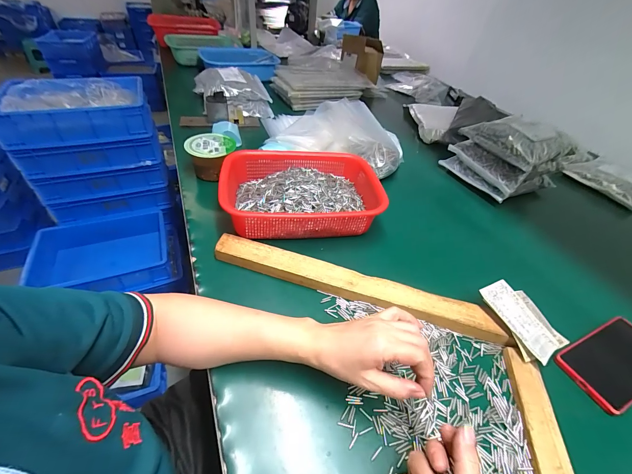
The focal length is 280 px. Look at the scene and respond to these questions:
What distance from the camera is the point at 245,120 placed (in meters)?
0.839

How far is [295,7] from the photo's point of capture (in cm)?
147.5

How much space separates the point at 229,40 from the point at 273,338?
140.1cm

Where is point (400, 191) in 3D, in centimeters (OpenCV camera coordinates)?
(19.6, -10.6, 65.8)

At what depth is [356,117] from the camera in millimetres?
589

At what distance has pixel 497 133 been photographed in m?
0.624

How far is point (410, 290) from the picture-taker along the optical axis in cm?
42.3

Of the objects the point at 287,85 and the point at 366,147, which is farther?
the point at 287,85

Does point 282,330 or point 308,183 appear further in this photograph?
point 308,183

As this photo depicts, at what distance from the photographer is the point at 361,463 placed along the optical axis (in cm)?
28.8

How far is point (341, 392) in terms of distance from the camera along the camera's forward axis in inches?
13.07

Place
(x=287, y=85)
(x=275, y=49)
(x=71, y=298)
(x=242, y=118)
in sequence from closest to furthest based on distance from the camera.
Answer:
(x=71, y=298) → (x=242, y=118) → (x=287, y=85) → (x=275, y=49)

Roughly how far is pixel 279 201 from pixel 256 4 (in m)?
1.796

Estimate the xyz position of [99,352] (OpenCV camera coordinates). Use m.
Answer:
(-0.192, 0.102, 0.251)

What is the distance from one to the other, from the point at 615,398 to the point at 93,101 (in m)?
1.450

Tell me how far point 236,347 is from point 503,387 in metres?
0.329

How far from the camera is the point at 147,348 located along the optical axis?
0.301m

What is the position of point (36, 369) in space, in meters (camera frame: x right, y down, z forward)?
(-0.186, 0.088, 0.189)

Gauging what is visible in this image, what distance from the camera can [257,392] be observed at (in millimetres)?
324

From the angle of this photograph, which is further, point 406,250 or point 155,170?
point 155,170

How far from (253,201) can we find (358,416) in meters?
0.387

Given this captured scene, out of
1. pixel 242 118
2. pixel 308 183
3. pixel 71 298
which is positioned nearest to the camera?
pixel 71 298

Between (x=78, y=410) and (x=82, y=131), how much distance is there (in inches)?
38.64
